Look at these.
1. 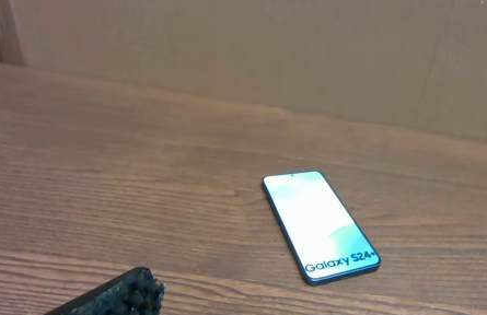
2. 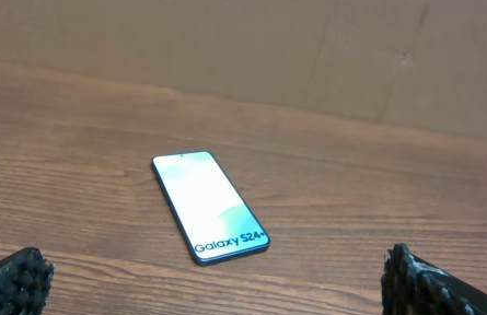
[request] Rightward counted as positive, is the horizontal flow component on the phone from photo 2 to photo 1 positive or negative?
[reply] positive
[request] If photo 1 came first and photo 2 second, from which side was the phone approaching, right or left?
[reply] right
